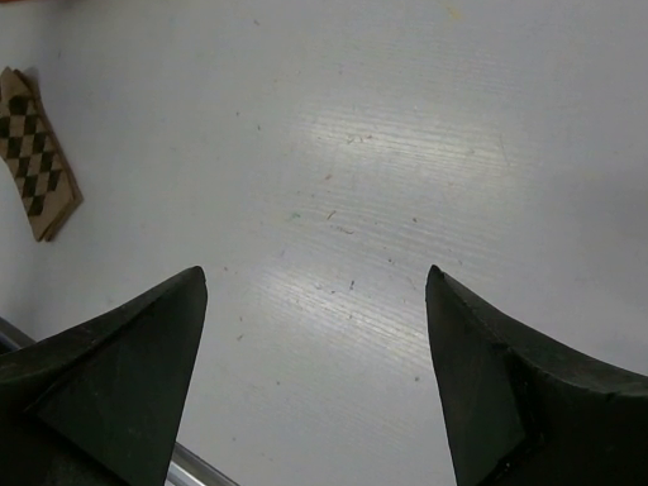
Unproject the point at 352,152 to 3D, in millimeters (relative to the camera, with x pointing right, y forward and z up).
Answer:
(20, 349, 64)

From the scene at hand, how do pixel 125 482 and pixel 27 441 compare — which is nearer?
pixel 27 441

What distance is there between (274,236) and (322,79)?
123 millimetres

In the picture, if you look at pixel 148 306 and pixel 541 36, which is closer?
pixel 148 306

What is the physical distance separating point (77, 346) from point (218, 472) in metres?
0.36

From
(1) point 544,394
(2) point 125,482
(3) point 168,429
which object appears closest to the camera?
(1) point 544,394

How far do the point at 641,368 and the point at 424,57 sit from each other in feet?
0.73

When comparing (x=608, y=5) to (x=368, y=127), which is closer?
(x=608, y=5)

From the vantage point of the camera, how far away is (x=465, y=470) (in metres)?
0.10

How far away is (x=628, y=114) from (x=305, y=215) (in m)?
0.21

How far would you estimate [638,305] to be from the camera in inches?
10.21

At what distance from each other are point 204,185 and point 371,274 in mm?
171

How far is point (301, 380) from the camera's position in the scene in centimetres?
36.8

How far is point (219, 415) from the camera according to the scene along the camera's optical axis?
0.41 m

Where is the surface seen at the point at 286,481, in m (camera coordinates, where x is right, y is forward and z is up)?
(-0.027, 0.372, -0.175)

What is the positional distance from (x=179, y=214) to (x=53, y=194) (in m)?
0.18

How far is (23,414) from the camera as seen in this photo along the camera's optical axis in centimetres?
6.4

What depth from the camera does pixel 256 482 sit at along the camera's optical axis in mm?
386

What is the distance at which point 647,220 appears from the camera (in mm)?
257

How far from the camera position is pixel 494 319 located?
102 millimetres

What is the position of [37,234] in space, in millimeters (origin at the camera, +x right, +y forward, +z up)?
(-303, 527, 9)

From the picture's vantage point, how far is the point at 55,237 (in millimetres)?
534

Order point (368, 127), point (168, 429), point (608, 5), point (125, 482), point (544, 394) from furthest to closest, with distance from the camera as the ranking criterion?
point (368, 127)
point (608, 5)
point (168, 429)
point (125, 482)
point (544, 394)
